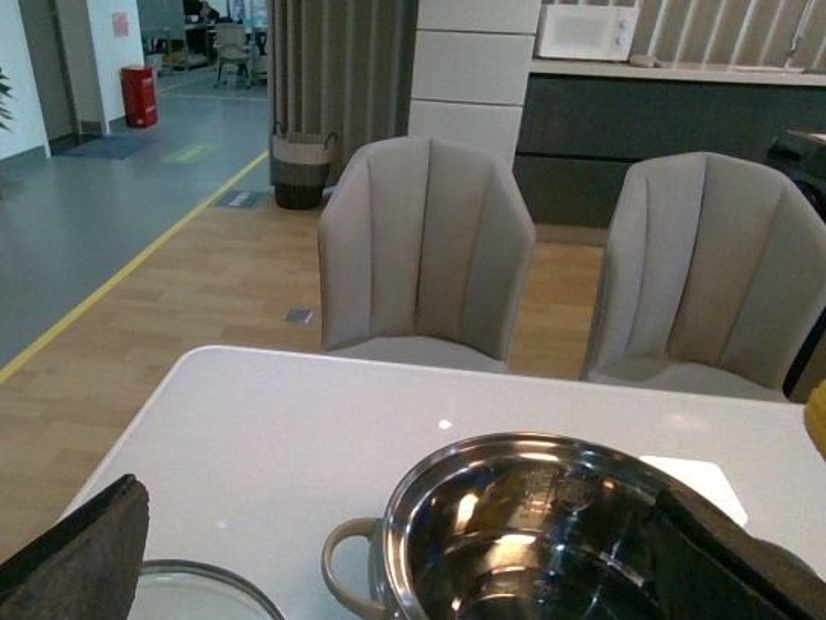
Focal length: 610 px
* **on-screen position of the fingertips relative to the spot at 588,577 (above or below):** above
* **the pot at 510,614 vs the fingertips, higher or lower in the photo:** lower
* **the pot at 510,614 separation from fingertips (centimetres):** 39.7
